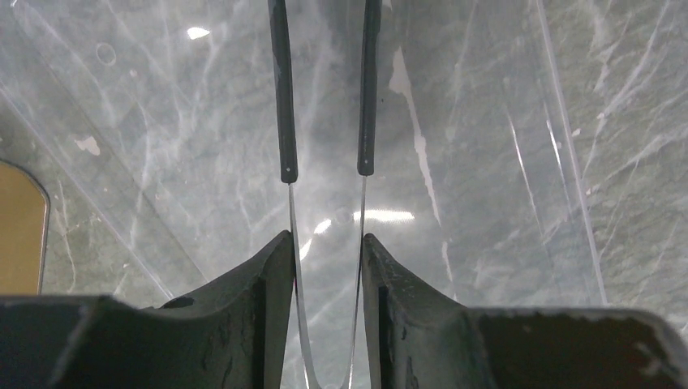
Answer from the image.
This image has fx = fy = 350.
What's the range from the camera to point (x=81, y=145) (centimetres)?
Around 19.8 cm

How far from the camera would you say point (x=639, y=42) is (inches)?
Around 6.4 in

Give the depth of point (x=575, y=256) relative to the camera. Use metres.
Around 0.211 m

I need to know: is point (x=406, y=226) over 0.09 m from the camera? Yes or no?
Yes

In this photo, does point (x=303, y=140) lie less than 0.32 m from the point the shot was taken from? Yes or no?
Yes

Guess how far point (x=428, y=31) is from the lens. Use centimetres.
Around 16.5 cm

